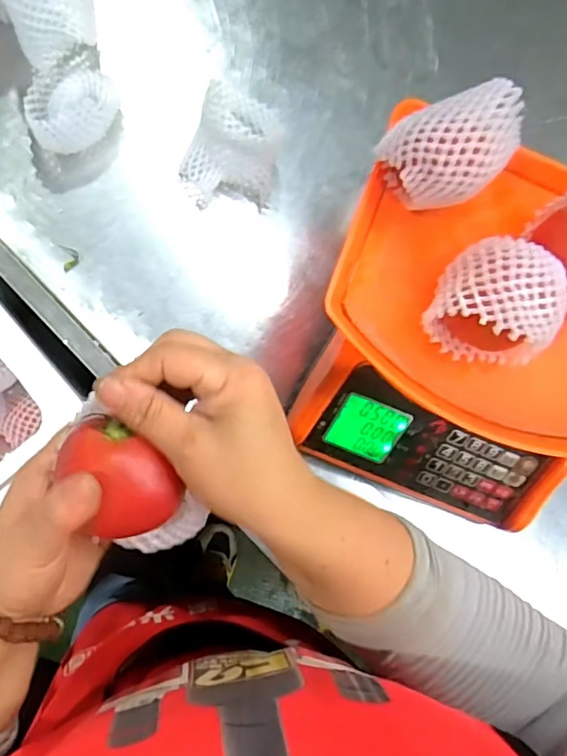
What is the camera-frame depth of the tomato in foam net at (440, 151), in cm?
37.3
